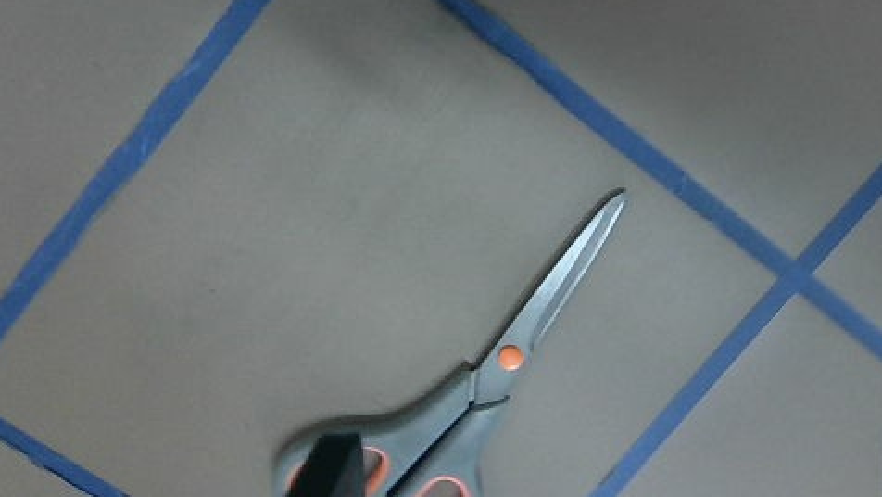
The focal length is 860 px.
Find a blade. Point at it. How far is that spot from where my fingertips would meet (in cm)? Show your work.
Where the fingertips would meet: pixel (619, 451), depth ≈ 16.0 cm
Blade: pixel (530, 325), depth ≈ 35.0 cm
Forward = object depth - fingertip depth = 35.0 - 16.0 = 19.0 cm
Right of the fingertips ≈ -2.2 cm
Down from the fingertips ≈ 1.7 cm
Distance = √(forward² + right² + down²) = √(19.0² + (-2.2)² + 1.7²) = 19.2 cm
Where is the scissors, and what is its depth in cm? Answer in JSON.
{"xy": [427, 446], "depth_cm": 35.2}
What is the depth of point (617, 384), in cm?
36.1
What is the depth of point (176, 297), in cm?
33.0
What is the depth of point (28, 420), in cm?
33.3
